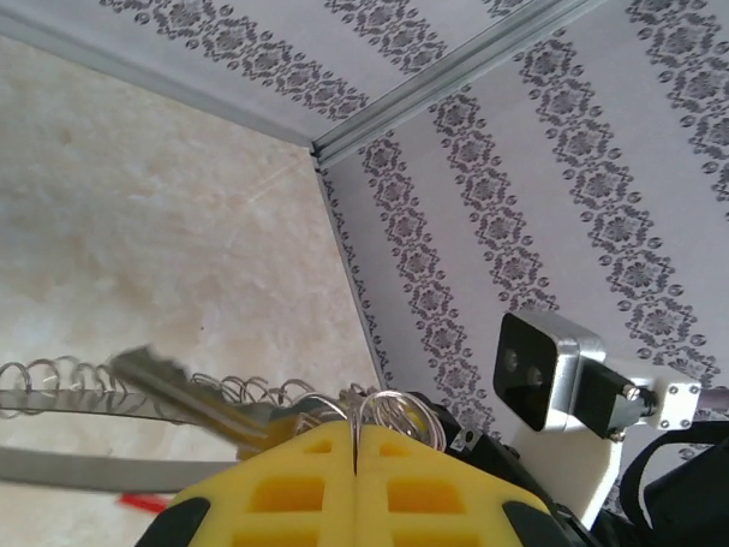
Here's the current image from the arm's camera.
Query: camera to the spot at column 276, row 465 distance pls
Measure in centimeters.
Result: 7.4
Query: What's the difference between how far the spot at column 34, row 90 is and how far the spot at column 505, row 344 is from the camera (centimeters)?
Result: 16.2
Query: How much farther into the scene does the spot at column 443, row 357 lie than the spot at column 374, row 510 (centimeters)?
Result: 63.8
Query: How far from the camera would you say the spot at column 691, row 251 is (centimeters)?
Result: 54.8
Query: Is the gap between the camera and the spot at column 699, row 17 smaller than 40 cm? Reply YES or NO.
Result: NO
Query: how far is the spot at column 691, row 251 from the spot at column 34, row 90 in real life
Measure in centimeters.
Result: 68.0
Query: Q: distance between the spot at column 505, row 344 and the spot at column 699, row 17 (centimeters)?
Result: 56.4
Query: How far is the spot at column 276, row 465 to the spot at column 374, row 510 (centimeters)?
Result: 1.9
